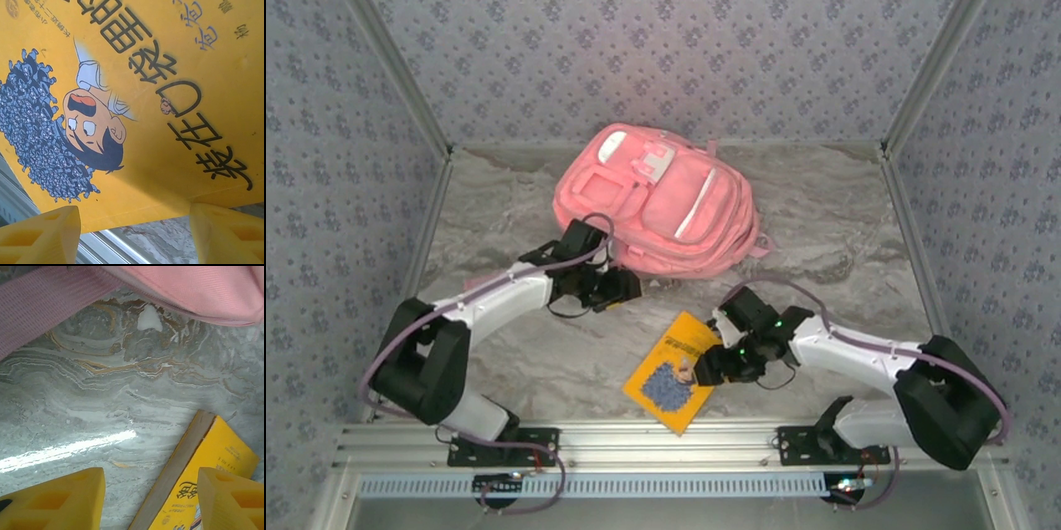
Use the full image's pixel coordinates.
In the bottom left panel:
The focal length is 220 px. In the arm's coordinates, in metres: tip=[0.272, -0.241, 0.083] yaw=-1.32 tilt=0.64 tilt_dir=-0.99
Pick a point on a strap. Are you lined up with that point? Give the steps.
Strap: pixel (24, 315)
Where the gripper would land if it went straight down: (92, 428)
Offset right in the picture ≈ -0.034 m
Offset up in the picture ≈ 0.071 m
Picture right, in the arm's axes = (cos(yaw), sin(yaw)) = (cos(-1.32), sin(-1.32)) = (0.248, -0.969)
Picture up, in the arm's axes = (-sin(yaw), cos(yaw)) = (0.969, 0.248)
Move = offset right × picture right + offset up × picture up = -0.034 × (0.248, -0.969) + 0.071 × (0.969, 0.248) = (0.060, 0.051) m
Target = tip + move = (0.272, -0.241) + (0.060, 0.051) = (0.332, -0.190) m
Length of the move = √(0.060² + 0.051²) = 0.079 m
Lined up (within 0.02 m)? 0.079 ≥ 0.02, so no
